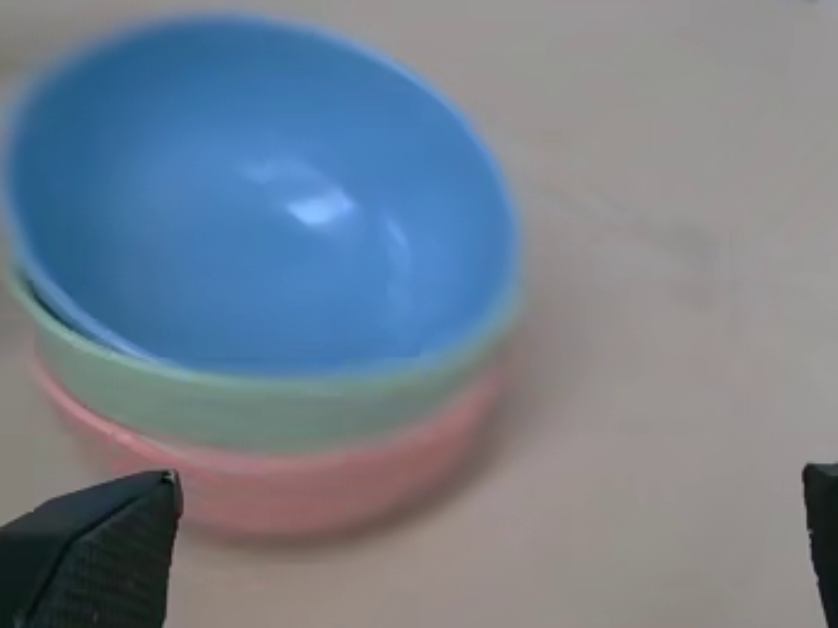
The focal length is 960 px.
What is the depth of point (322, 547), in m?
0.260
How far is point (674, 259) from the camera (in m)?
0.397
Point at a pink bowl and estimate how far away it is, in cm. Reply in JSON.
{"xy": [240, 493], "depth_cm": 23.2}
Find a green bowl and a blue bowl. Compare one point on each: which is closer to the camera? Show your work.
Green bowl: pixel (240, 414), depth ≈ 21.5 cm
Blue bowl: pixel (245, 196), depth ≈ 28.9 cm
Comparison: 21.5 < 28.9
Closer: green bowl
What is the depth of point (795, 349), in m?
0.355
